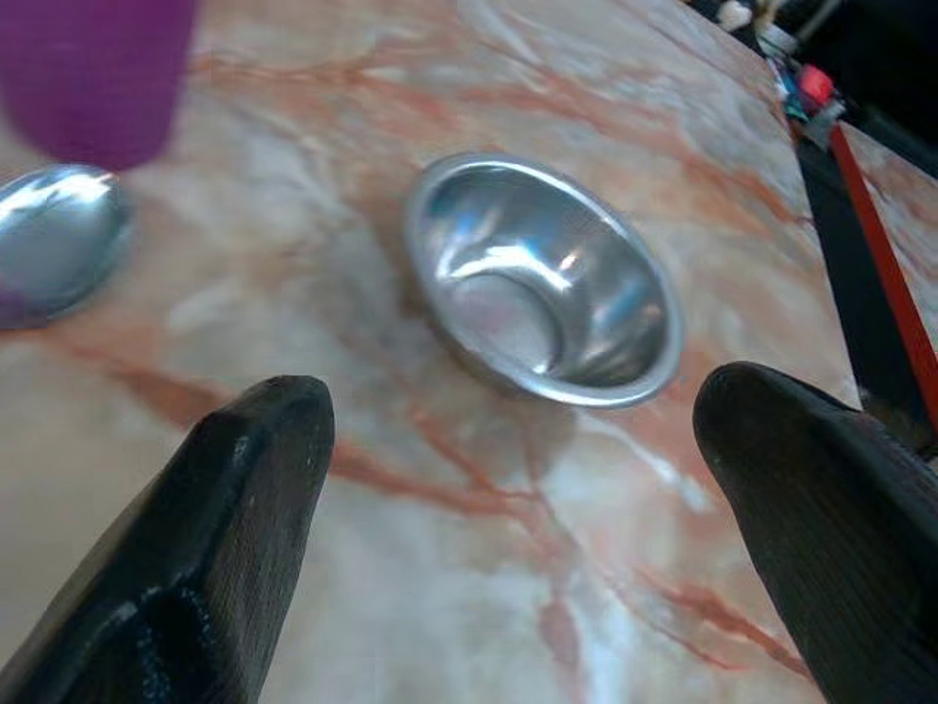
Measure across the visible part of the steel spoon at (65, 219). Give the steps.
Physical size ≈ 4.6 cm
Opposite edges: (65, 164), (65, 313)
Size in the image = 313 − 164 = 149 px
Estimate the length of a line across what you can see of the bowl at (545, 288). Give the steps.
Physical size ≈ 11.8 cm
Opposite edges: (411, 195), (672, 376)
Size in the image = √((672 − 411)² + (376 − 195)²) = 318 px
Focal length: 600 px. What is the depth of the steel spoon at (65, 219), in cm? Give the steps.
Depth = focal length × physical size ÷ size in the image = 600 × 4.6 ÷ 149 = 18.5 cm
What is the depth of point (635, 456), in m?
0.246
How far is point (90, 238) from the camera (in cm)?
17.9
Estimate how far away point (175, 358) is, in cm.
18.7
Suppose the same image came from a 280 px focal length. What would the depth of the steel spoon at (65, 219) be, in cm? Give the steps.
Depth = focal length × physical size ÷ size in the image = 280 × 4.6 ÷ 149 = 8.6 cm
